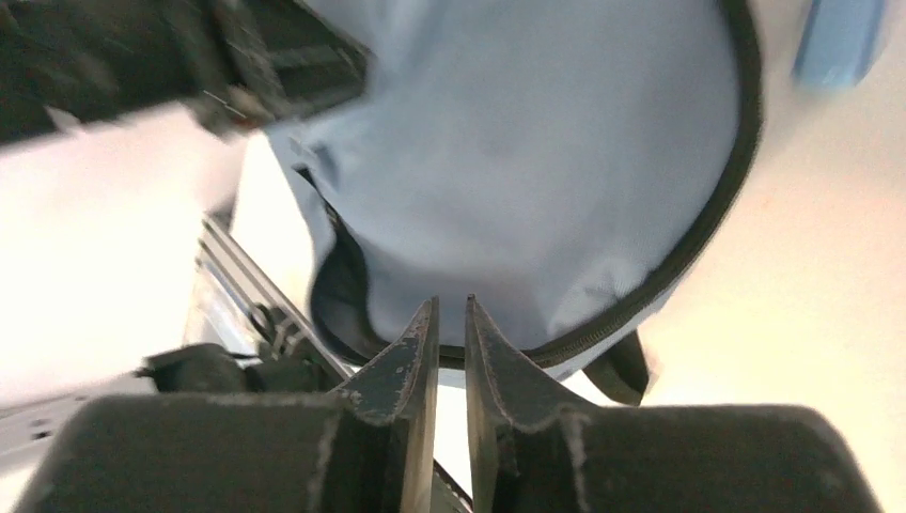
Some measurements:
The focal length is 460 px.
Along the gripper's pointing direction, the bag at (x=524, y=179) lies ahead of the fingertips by 10.6 cm.
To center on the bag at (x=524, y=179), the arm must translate right.
